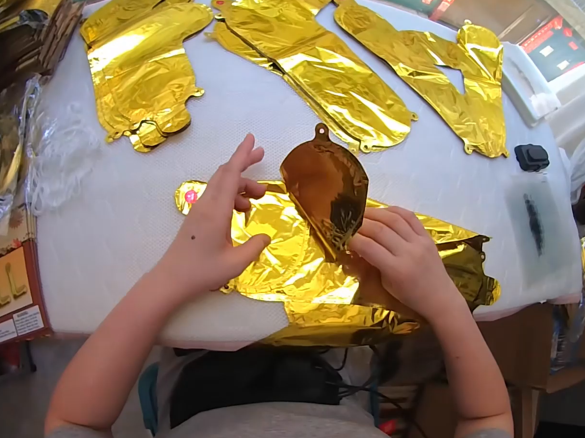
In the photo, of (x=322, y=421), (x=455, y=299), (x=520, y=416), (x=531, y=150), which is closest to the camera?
(x=322, y=421)

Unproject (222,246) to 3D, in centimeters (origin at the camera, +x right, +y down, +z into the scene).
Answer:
(-6.4, 2.4, 26.5)

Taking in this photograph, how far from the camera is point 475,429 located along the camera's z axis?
0.855 feet

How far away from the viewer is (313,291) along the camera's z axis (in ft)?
1.038

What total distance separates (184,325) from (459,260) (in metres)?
0.363

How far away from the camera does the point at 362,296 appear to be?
1.079ft

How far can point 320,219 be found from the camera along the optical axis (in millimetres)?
316

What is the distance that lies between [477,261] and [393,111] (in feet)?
0.812

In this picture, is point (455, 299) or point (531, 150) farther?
point (531, 150)

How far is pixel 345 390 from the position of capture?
420 millimetres

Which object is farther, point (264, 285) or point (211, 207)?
point (264, 285)

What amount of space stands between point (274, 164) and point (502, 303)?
1.296 ft

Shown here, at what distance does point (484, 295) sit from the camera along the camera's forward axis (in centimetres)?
35.7

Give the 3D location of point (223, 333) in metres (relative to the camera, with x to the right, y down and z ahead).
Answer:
(-0.076, 0.122, 0.299)

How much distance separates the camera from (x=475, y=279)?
0.359 meters

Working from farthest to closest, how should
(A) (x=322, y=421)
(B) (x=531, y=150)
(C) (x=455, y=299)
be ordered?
(B) (x=531, y=150) → (C) (x=455, y=299) → (A) (x=322, y=421)

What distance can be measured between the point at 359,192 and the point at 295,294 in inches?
5.03

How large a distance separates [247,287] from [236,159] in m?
0.132

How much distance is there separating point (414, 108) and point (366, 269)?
264 millimetres

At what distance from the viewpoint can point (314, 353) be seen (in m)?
0.441

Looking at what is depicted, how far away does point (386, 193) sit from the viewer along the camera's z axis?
36.9 centimetres

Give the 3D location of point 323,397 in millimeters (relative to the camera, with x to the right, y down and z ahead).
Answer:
(42, 249, 362)

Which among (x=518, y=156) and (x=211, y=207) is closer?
(x=211, y=207)
